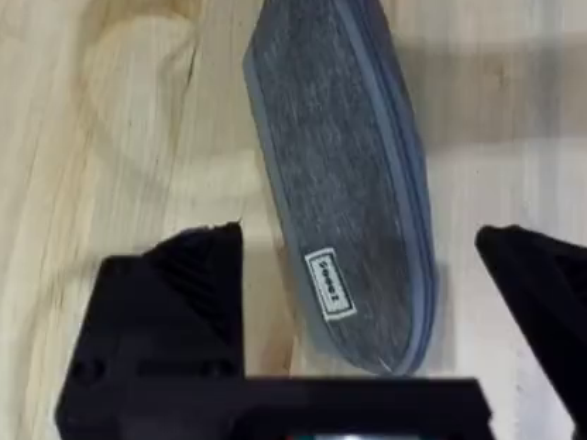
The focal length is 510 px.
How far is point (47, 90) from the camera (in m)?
0.347
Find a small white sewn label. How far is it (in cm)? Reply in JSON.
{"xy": [337, 305], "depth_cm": 27.1}
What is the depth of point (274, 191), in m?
0.320
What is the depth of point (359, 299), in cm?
26.0
